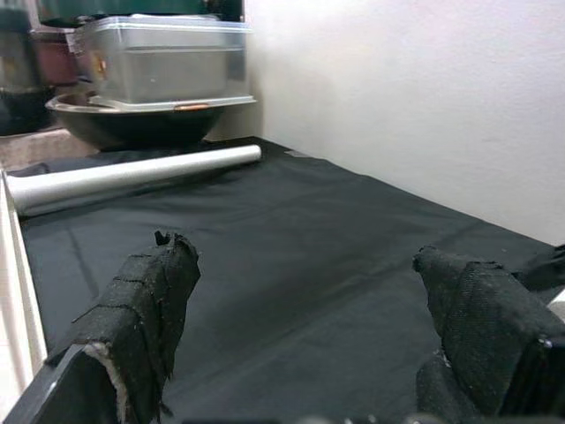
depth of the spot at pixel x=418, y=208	55 cm
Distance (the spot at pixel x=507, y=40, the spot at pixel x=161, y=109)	61 cm
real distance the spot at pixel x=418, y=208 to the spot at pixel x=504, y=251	14 cm
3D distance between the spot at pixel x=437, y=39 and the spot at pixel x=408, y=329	44 cm
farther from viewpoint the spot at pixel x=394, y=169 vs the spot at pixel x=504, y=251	the spot at pixel x=394, y=169
